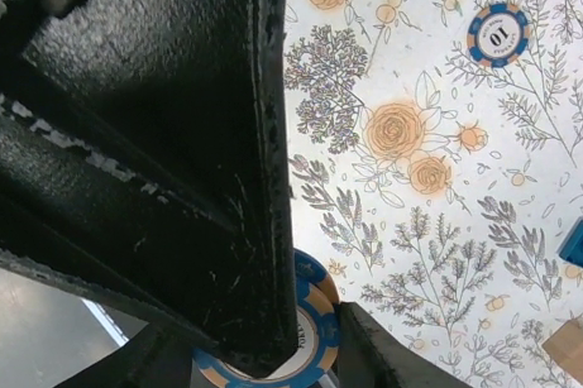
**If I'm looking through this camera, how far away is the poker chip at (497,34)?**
35.7 cm.

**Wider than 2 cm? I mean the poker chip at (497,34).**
Yes.

